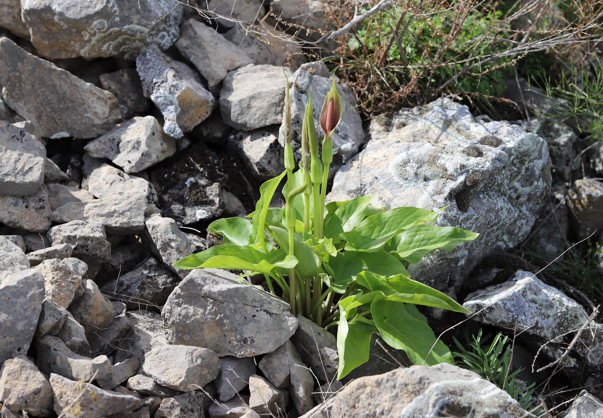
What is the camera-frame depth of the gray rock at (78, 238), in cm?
282.0
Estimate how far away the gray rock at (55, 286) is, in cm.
238.1
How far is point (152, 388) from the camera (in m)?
2.223
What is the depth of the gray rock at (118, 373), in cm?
224.0
